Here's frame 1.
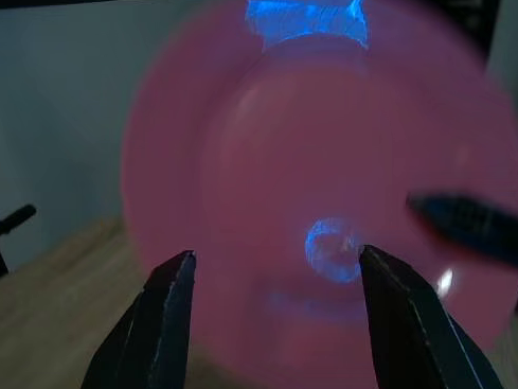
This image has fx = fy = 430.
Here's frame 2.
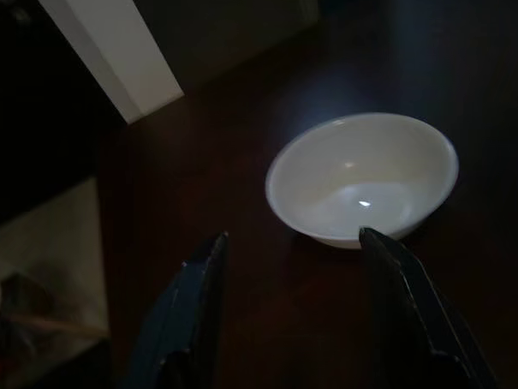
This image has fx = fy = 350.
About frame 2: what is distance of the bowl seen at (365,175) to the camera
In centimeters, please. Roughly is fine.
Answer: The scene depth at the bowl seen at (365,175) is 31 cm.
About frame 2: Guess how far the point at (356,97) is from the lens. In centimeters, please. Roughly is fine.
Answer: From where the picture was taken, the point at (356,97) is about 43 cm away.
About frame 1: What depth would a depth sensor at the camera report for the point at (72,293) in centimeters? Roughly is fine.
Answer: The z-distance from the camera to the point at (72,293) is 55 cm.
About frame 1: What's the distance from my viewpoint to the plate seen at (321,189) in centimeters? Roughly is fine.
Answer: The estimated depth of the plate seen at (321,189) from the camera is 22 cm.
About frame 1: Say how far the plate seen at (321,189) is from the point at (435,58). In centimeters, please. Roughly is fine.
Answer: As the crow flies, the plate seen at (321,189) to the point at (435,58) is 8 cm.
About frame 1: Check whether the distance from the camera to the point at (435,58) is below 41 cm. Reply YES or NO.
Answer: YES
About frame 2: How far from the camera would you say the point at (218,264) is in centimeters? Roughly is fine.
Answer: The point at (218,264) sits 9 cm from the camera.
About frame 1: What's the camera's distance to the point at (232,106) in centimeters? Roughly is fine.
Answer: The point at (232,106) is at a depth of 22 cm.
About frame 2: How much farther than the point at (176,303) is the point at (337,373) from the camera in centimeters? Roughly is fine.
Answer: Measured from the camera, the point at (337,373) sits behind the point at (176,303) by 14 cm.
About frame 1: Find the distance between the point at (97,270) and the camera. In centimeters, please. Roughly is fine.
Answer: From where the picture was taken, the point at (97,270) is about 60 cm away.
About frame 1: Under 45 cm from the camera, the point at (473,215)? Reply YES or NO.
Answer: YES
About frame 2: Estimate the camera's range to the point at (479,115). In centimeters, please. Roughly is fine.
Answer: The distance from the camera to the point at (479,115) is 32 cm.
